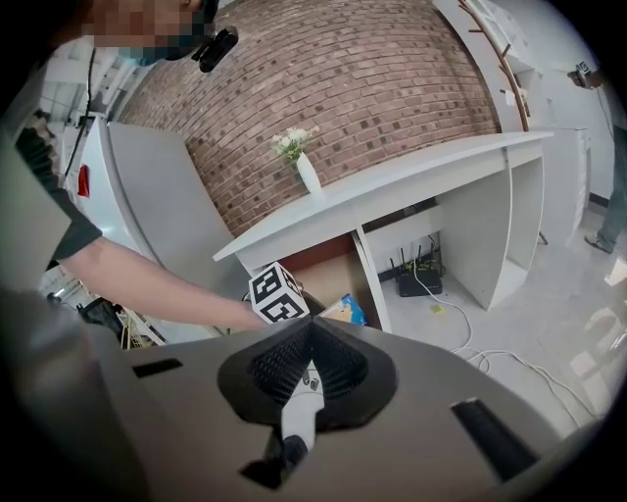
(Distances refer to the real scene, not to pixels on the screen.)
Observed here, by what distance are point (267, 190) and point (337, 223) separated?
0.646m

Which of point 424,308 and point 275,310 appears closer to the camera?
point 275,310

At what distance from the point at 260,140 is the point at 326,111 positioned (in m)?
0.385

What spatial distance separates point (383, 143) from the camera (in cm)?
65.6

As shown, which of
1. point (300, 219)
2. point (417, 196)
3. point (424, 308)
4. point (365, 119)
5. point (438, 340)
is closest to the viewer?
point (300, 219)

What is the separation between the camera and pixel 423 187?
26.2 centimetres

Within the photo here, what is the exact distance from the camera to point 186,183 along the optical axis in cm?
60.3

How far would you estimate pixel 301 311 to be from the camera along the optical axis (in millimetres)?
227

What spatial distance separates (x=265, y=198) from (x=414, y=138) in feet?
3.026

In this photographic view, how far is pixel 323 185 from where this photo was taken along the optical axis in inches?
30.60

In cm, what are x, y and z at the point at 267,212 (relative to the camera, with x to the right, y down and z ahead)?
(-28.0, -21.9, 85.5)

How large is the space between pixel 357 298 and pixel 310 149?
741 millimetres

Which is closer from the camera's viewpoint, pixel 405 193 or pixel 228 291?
pixel 405 193

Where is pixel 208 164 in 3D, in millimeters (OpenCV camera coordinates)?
(-656, -521, 727)

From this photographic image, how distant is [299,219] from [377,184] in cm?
14.3

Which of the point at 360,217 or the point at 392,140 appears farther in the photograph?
the point at 392,140

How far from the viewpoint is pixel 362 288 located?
367mm

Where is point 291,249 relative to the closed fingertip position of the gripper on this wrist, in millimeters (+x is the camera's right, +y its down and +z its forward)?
(-48, -51, 240)

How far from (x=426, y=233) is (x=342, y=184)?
621mm

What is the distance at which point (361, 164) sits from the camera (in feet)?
2.342

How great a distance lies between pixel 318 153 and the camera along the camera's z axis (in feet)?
2.307

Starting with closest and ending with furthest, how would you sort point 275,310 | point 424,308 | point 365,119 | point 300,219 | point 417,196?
point 275,310 < point 300,219 < point 417,196 < point 365,119 < point 424,308

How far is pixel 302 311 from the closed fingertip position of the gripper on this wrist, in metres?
0.131

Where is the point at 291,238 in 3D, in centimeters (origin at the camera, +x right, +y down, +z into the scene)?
(-5.2, -2.3, 33.1)

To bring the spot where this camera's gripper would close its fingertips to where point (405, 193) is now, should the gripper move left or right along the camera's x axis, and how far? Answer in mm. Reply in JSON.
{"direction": "right", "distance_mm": 196}

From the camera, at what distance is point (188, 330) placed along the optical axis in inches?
17.15

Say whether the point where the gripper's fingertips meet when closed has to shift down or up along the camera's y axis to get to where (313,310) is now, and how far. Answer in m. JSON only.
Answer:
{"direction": "down", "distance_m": 0.084}
